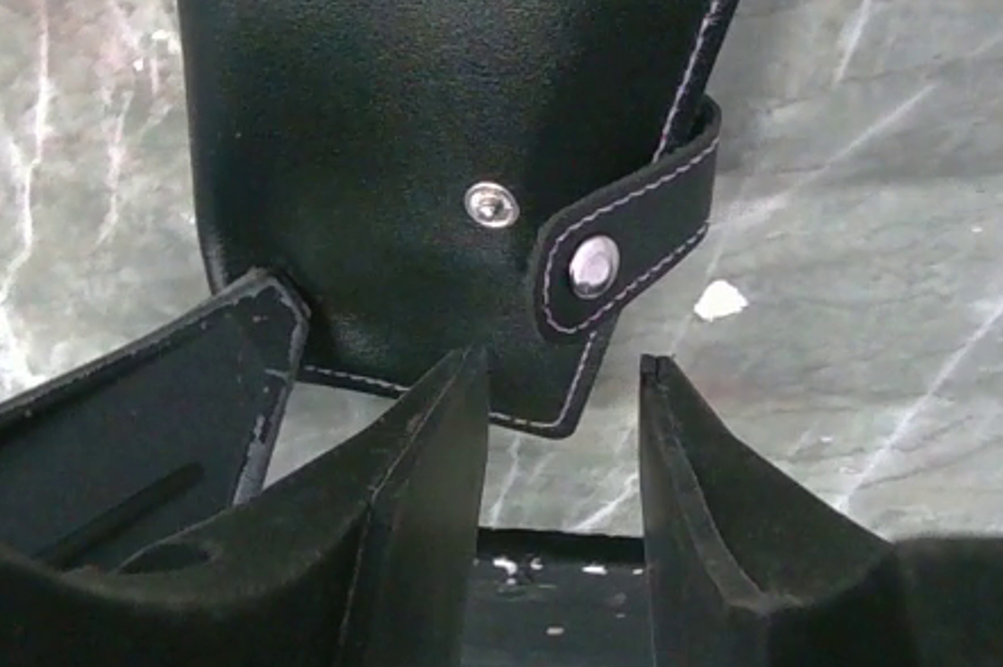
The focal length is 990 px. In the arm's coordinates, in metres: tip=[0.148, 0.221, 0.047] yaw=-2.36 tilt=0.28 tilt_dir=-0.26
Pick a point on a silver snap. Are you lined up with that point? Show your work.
Silver snap: at (593, 262)
Where the gripper would land: (594, 220)
Gap right in the picture ~ 0.006 m
Gap up in the picture ~ 0.020 m (as if seen from straight overhead; perspective puts the point's pixel below the landing spot)
Picture right, in the arm's axes = (cos(yaw), sin(yaw)) = (cos(-2.36), sin(-2.36)) = (-0.710, -0.704)
Picture up, in the arm's axes = (-sin(yaw), cos(yaw)) = (0.704, -0.710)
Move = gap right * picture right + gap up * picture up = 0.006 * (-0.710, -0.704) + 0.020 * (0.704, -0.710) = (0.010, -0.018) m
New position = tip + move = (0.148, 0.221) + (0.010, -0.018) = (0.158, 0.203) m
Distance to move = sqrt(0.010**2 + (-0.018)**2) = 0.021 m
Lined up (within 0.02 m)? 0.021 >= 0.02, so no
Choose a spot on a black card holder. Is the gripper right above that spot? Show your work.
Black card holder: at (452, 23)
Where the gripper would land: (594, 220)
Gap right in the picture ~ -0.018 m
Gap up in the picture ~ 0.046 m
Picture right, in the arm's axes = (cos(yaw), sin(yaw)) = (cos(-2.36), sin(-2.36)) = (-0.710, -0.704)
Picture up, in the arm's axes = (-sin(yaw), cos(yaw)) = (0.704, -0.710)
Move = gap right * picture right + gap up * picture up = -0.018 * (-0.710, -0.704) + 0.046 * (0.704, -0.710) = (0.045, -0.020) m
New position = tip + move = (0.148, 0.221) + (0.045, -0.020) = (0.193, 0.201) m
Distance to move = sqrt(0.045**2 + (-0.020)**2) = 0.049 m
Lined up (within 0.02 m)? 0.049 >= 0.02, so no
